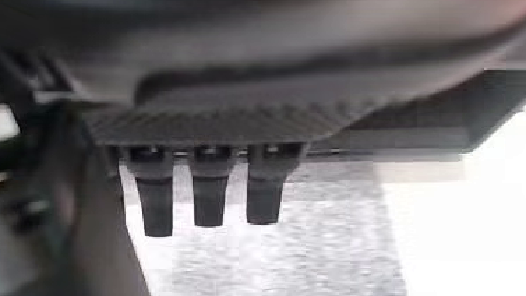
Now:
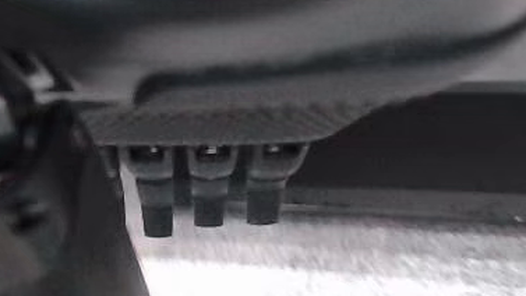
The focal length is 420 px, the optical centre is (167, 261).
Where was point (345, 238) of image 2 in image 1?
hidden
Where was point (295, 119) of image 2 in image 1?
on the gripper
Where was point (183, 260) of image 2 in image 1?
hidden
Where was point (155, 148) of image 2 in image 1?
on the gripper
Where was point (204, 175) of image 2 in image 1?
on the gripper
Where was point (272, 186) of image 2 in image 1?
on the gripper
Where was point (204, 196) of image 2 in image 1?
on the gripper
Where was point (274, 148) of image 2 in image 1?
on the gripper
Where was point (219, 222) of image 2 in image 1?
on the gripper
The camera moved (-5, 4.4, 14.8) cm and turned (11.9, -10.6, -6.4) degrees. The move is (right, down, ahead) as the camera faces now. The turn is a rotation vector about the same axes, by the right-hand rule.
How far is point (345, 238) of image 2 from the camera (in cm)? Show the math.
Match in image 1: hidden, so can't triangulate
Estimated depth ~ 52.7 cm
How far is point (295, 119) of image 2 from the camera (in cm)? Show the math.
Match in image 1: it moves with the camera, so can't triangulate
Estimated depth ~ 7.8 cm
